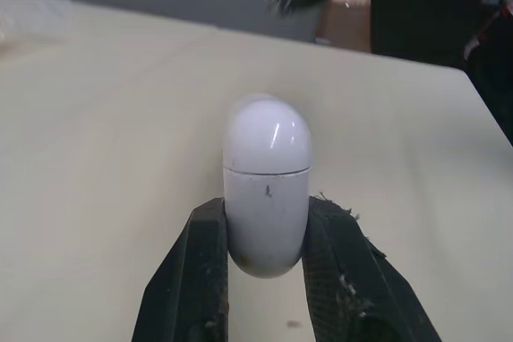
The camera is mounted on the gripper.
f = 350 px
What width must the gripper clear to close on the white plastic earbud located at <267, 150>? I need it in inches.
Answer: 0.8 inches
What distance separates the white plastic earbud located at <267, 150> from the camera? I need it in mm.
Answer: 74 millimeters
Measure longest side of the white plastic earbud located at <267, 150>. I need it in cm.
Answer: 4.3 centimeters
